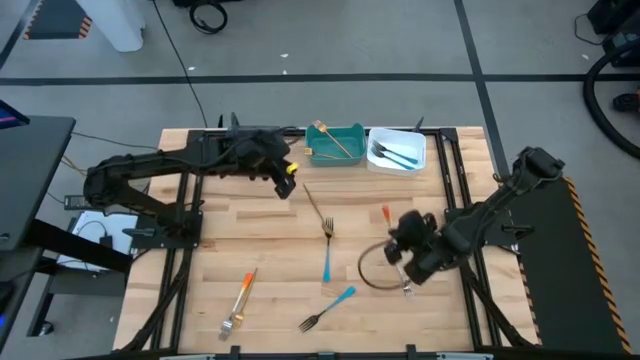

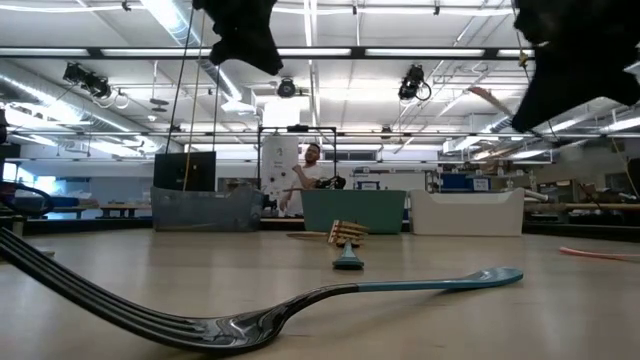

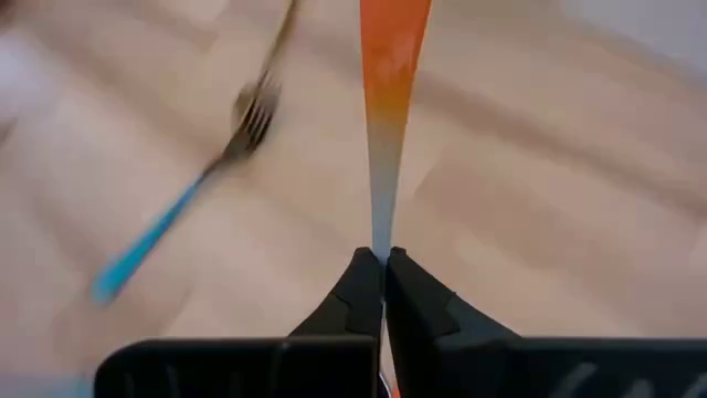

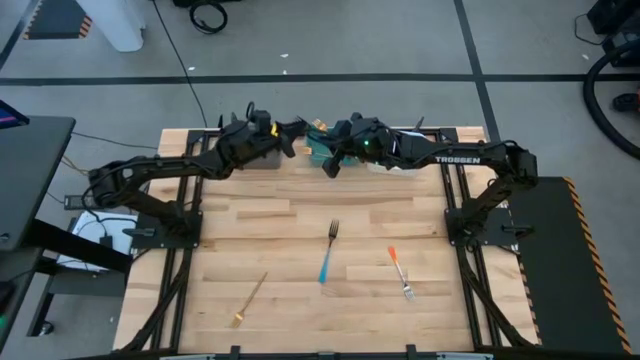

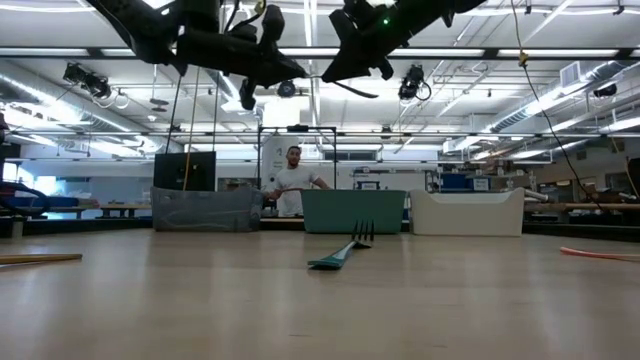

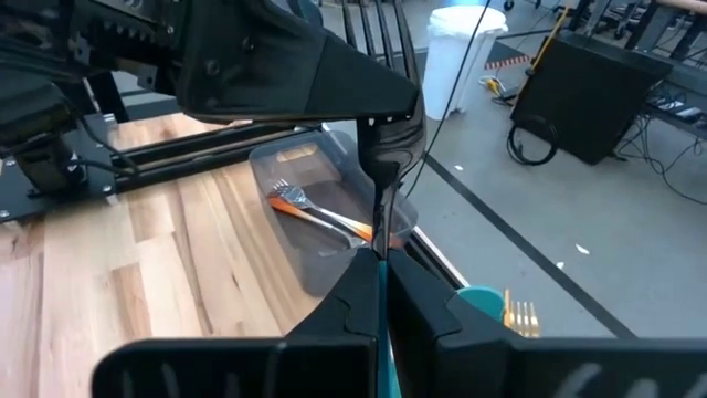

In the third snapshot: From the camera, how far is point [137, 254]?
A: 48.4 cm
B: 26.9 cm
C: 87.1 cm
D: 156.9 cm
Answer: B
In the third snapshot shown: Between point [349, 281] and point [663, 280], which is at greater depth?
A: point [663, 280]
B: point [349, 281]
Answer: A
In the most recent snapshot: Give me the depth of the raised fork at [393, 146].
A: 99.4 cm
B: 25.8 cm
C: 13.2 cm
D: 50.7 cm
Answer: C
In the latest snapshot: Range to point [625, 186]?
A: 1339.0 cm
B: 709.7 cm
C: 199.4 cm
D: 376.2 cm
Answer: C
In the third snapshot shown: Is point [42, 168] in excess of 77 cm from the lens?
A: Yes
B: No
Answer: B
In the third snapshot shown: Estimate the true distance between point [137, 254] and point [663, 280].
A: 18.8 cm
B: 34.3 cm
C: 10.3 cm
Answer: B
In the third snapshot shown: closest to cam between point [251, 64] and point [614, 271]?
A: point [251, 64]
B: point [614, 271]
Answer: B
